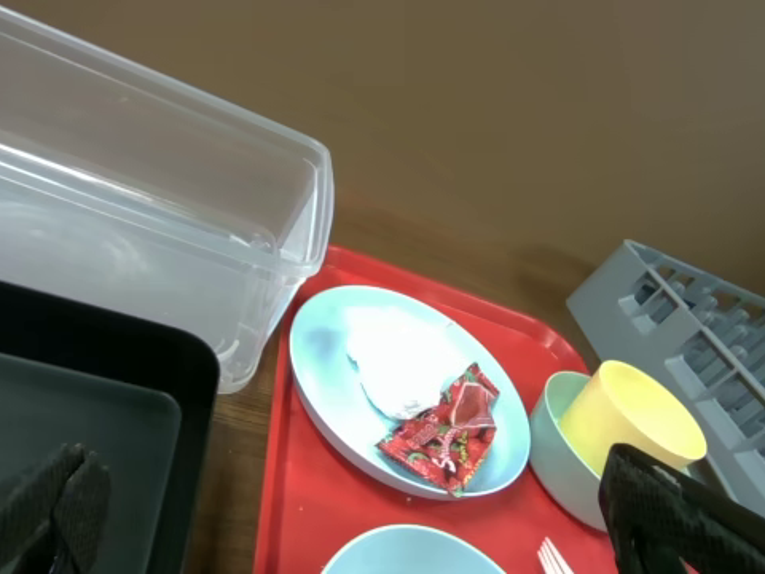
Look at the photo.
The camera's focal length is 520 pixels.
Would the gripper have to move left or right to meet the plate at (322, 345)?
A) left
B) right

A

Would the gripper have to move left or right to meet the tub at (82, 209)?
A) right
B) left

B

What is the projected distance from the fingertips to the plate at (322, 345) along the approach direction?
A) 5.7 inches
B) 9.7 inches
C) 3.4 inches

B

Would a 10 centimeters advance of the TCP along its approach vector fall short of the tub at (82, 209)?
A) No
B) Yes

B

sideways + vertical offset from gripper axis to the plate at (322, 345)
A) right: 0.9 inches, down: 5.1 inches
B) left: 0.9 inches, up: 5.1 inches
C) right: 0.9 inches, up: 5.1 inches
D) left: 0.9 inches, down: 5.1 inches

D

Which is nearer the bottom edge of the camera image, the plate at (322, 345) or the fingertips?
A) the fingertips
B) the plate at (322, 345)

A

